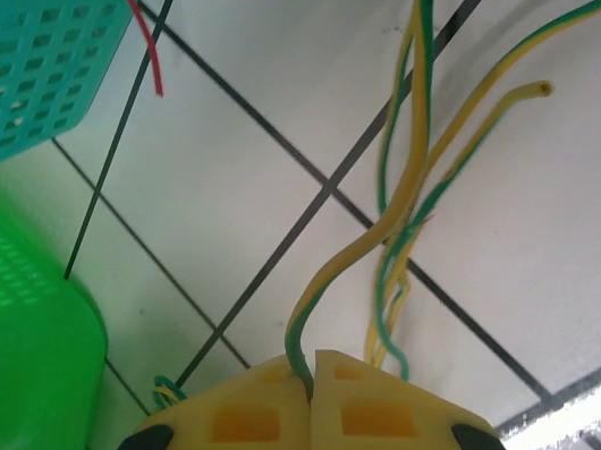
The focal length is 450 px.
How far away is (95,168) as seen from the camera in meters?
0.232

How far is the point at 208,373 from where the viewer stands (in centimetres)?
23.1

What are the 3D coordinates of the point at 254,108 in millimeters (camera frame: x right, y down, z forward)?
(-17, -45, 170)

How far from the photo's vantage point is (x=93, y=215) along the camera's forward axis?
24.5 cm

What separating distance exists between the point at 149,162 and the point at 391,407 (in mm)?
173

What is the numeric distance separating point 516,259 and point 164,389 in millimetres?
201

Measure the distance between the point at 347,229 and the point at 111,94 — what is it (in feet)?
0.435

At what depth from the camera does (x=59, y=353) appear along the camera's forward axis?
0.788ft

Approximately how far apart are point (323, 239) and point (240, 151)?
4.9cm

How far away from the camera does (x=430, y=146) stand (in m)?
0.139

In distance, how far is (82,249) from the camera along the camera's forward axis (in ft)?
0.858

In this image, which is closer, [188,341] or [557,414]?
[557,414]

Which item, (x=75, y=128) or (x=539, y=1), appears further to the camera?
(x=75, y=128)

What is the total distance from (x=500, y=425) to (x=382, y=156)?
0.326ft

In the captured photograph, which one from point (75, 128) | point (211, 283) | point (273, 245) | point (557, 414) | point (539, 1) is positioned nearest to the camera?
point (539, 1)

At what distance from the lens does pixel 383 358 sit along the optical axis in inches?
6.72

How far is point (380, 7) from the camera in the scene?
0.442ft

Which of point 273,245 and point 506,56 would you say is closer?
point 506,56

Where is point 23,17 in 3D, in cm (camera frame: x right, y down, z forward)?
(-8.6, -6.4, 13.5)

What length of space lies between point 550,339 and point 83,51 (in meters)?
0.199

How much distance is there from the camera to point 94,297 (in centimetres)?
26.8

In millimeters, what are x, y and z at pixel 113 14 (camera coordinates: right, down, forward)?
(-75, -84, 175)

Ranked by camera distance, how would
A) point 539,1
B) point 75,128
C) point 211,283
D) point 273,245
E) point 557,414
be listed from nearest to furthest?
point 539,1 → point 557,414 → point 273,245 → point 211,283 → point 75,128
